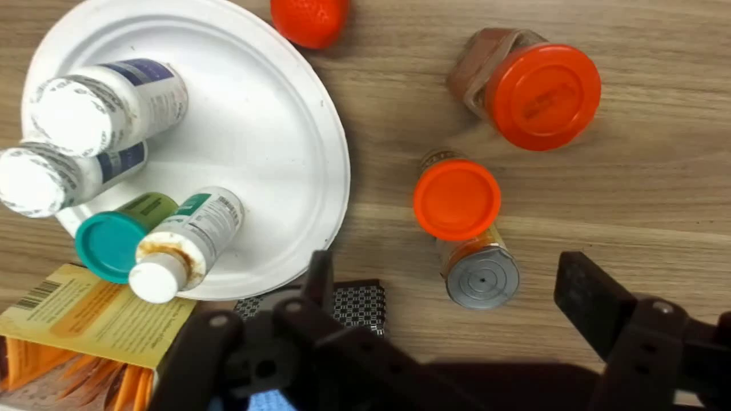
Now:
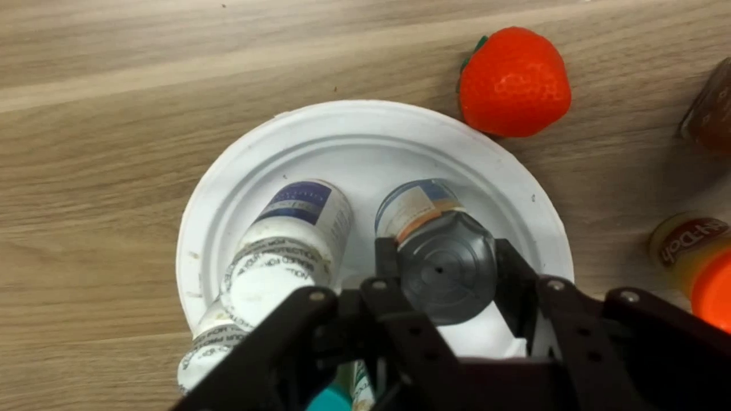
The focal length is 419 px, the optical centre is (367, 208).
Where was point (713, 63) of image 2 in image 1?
[472, 31]
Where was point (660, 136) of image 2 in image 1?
[432, 81]
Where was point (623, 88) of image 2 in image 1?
[408, 36]
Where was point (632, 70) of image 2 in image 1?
[415, 23]
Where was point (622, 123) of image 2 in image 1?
[405, 64]
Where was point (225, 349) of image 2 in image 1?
[33, 155]
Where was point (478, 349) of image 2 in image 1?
[283, 232]
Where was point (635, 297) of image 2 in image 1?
on the gripper
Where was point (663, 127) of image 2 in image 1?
[434, 74]
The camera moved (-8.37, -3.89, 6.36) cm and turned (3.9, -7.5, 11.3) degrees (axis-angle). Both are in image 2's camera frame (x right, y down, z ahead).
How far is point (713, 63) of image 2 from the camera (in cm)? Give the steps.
Same point in image 1: (472, 31)
Lens distortion: small
With the camera's turn undone = (472, 31) rotated by (-3.9, 7.5, -11.3) degrees = (493, 35)
Disparity in x = 493 - 713 = -220 px
Pixels from centre = 493 - 367 = 126 px
Depth = (focal length · move right - pixels from centre · move ahead) / disparity = (419 · (-8.37) - 126 · 6.36) / (-220) = (-3507.03 - 801.36) / (-220) = -4308.39 / (-220) = 19.6 cm
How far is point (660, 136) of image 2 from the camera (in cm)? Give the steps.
Same point in image 1: (432, 81)
Lens distortion: small
With the camera's turn undone = (432, 81) rotated by (-3.9, 7.5, -11.3) degrees = (464, 93)
Disparity in x = 464 - 660 = -196 px
Pixels from centre = 464 - 367 = 97 px
Depth = (focal length · move right - pixels from centre · move ahead) / disparity = (419 · (-8.37) - 97 · 6.36) / (-196) = (-3507.03 - 616.92) / (-196) = -4123.95 / (-196) = 21.0 cm
